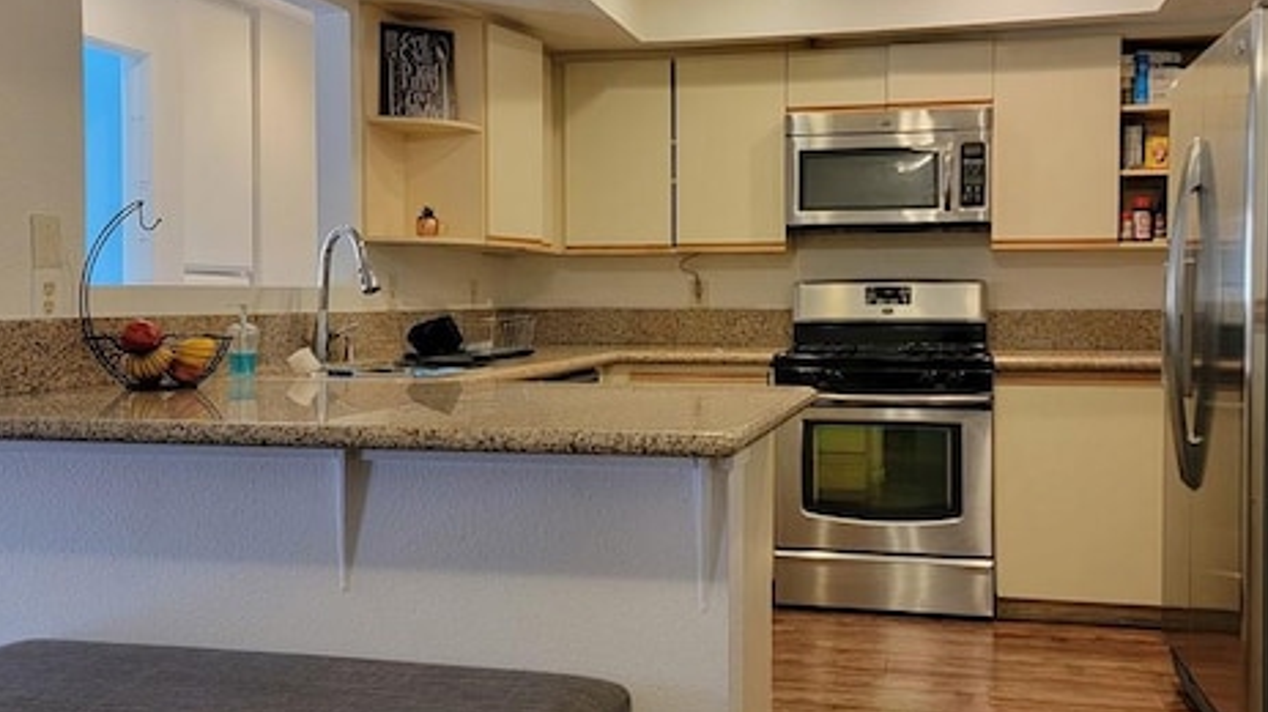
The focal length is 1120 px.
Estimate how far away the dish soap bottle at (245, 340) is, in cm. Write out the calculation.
Edges: (244, 304), (240, 376)
Physical size ≈ 17.5 cm
Size in pixels = √((244 - 240)² + (376 - 304)²) = 72 px
Depth = focal length · physical size / size in pixels = 1120 · 17.5 / 72 = 272.2 cm
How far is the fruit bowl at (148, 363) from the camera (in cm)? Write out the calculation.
Edges: (86, 346), (227, 350)
Physical size ≈ 29.4 cm
Size in pixels = √((227 - 86)² + (350 - 346)²) = 141 px
Depth = focal length · physical size / size in pixels = 1120 · 29.4 / 141 = 233.5 cm
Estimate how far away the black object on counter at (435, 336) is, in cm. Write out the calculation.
Edges: (405, 339), (463, 339)
Physical size ≈ 18.8 cm
Size in pixels = 463 - 405 = 58 px
Depth = focal length · physical size / size in pixels = 1120 · 18.8 / 58 = 363.0 cm
